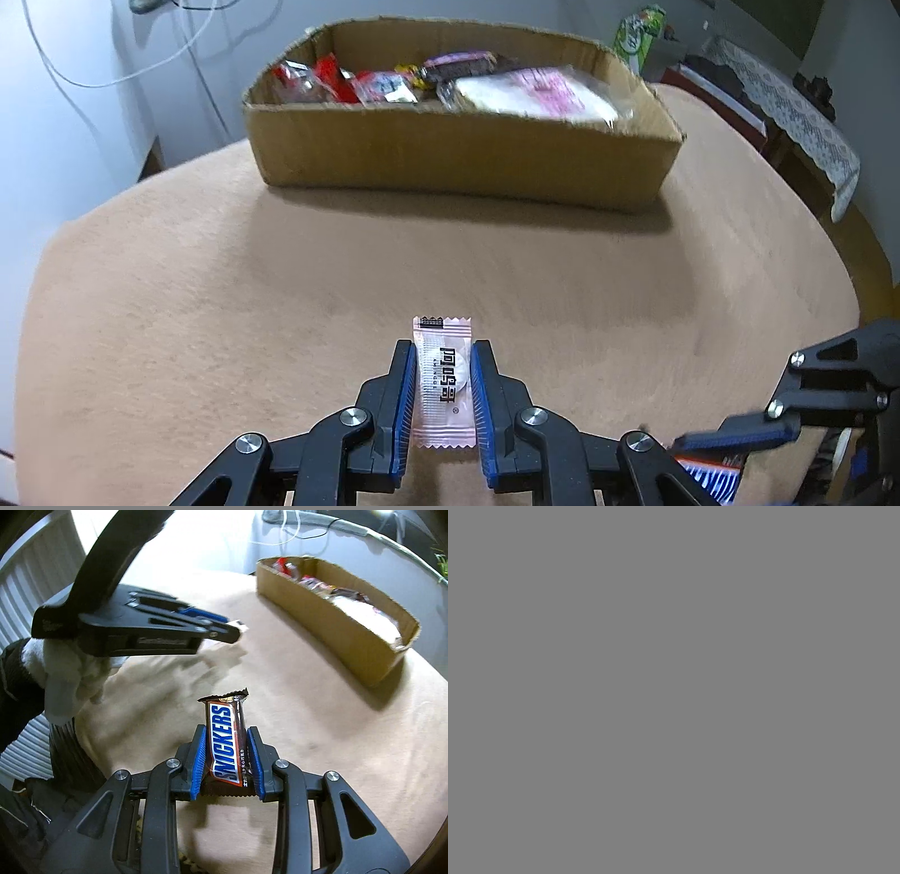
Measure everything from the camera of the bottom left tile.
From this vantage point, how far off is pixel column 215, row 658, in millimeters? Around 198 millimeters.
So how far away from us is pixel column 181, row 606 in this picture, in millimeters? Around 163 millimeters.
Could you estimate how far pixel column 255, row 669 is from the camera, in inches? Around 7.2 inches.
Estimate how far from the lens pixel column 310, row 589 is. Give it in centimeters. Around 15.4 centimeters.
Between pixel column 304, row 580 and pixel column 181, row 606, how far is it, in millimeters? Around 207 millimeters.
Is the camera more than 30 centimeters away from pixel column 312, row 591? Nope.
